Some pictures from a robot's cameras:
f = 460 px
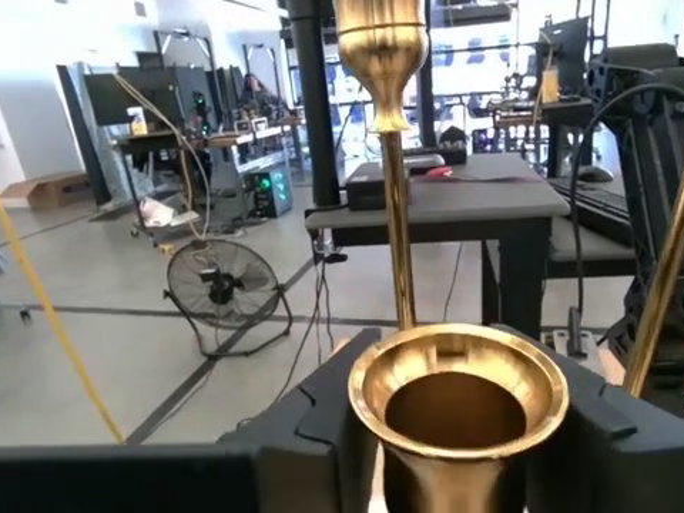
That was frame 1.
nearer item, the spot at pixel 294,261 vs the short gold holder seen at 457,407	short gold holder seen at 457,407
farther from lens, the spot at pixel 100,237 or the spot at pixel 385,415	spot at pixel 100,237
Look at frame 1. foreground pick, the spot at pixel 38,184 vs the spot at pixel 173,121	spot at pixel 173,121
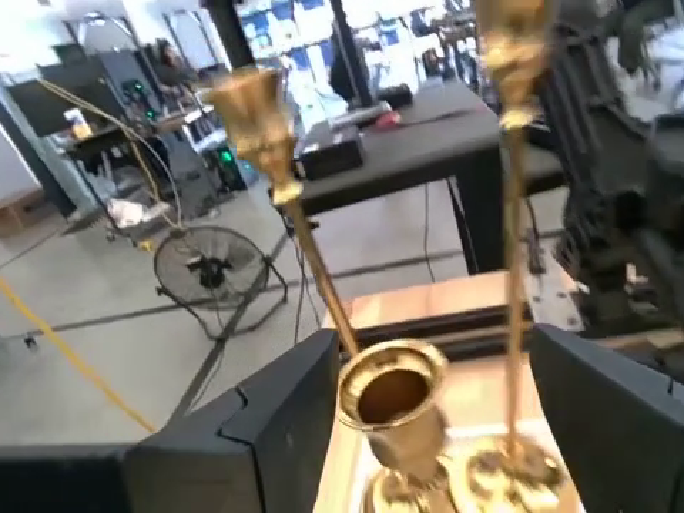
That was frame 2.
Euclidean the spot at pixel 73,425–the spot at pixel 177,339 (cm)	59
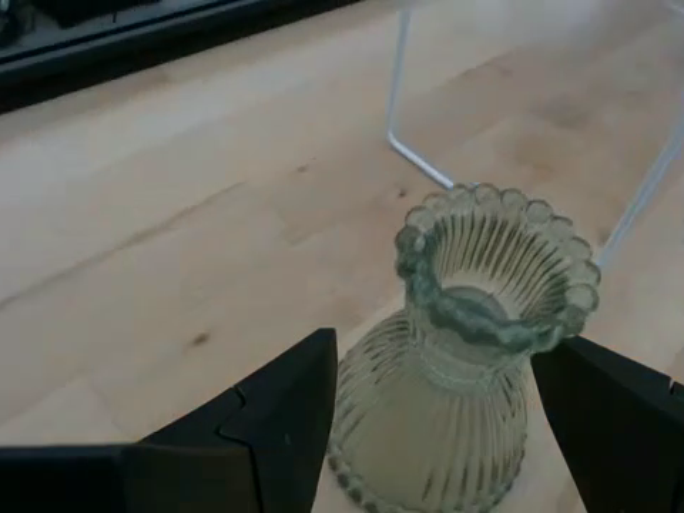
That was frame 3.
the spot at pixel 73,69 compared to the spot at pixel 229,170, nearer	spot at pixel 229,170
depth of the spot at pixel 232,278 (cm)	19
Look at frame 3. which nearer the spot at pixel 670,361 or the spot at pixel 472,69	spot at pixel 670,361
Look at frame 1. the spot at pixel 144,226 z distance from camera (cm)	437
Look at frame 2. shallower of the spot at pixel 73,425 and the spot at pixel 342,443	spot at pixel 342,443
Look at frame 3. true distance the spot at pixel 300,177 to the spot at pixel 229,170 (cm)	3
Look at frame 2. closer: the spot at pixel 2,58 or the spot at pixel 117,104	spot at pixel 117,104
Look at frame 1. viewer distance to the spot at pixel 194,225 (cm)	429
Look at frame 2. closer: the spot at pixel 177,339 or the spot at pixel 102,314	spot at pixel 177,339
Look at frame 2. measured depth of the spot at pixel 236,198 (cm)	445
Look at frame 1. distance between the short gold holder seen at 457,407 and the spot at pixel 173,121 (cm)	439
